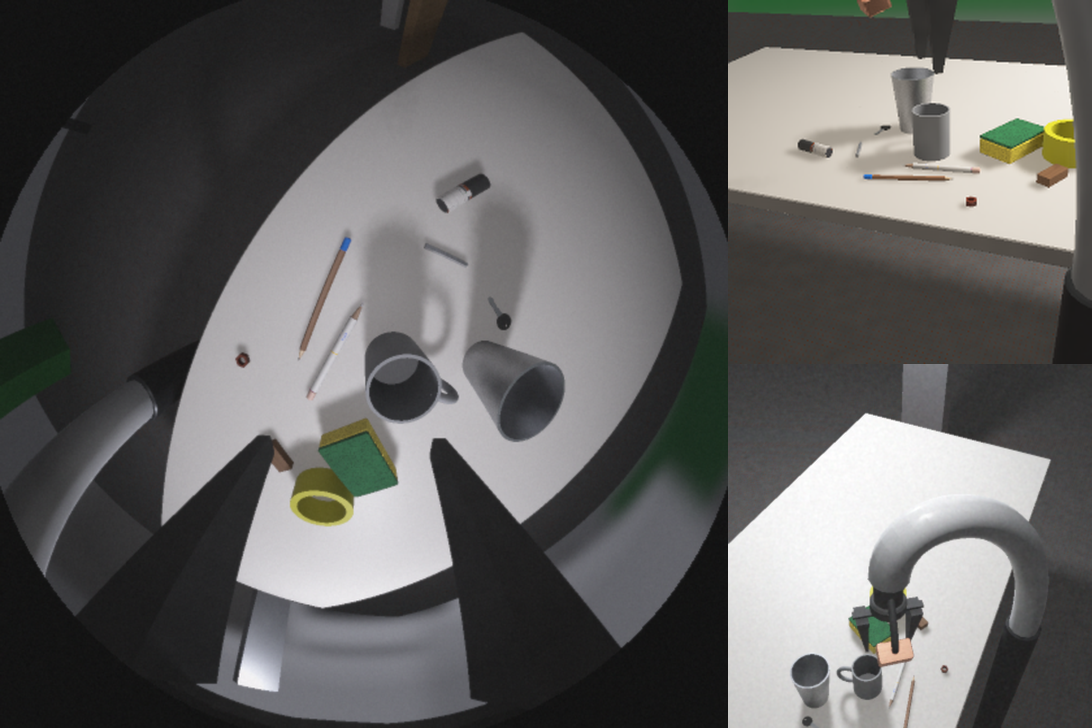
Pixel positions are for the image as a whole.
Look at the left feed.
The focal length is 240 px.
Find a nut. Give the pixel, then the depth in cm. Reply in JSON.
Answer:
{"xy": [239, 362], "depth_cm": 27.3}

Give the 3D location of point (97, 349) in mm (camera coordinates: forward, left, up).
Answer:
(986, 2036, 114)

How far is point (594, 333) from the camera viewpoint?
26.6cm

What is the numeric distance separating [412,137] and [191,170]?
1268 millimetres

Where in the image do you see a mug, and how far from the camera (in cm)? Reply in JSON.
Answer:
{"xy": [402, 380], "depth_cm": 28.4}

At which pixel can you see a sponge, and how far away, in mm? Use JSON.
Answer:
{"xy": [359, 457], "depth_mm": 287}

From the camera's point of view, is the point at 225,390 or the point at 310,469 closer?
the point at 225,390

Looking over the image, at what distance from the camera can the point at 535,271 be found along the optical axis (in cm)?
23.9

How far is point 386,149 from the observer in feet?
0.63

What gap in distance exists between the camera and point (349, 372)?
284 millimetres

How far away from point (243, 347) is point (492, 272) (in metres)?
0.32

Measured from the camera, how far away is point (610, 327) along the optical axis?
26.2cm

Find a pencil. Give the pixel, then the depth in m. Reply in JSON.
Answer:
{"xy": [323, 295], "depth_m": 0.245}

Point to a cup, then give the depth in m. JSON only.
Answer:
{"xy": [526, 396], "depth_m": 0.224}

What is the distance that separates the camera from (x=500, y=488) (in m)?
0.37

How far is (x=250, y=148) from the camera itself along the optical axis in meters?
0.68

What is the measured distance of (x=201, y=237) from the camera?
2.713ft

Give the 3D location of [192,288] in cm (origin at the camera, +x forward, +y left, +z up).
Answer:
(90.8, 82.5, 36.1)

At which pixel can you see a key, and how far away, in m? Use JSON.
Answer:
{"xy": [502, 318], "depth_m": 0.258}

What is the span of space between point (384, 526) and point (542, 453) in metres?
0.34

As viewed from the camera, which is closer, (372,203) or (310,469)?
(372,203)

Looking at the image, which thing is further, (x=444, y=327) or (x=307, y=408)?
(x=307, y=408)

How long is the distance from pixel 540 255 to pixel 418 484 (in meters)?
0.39
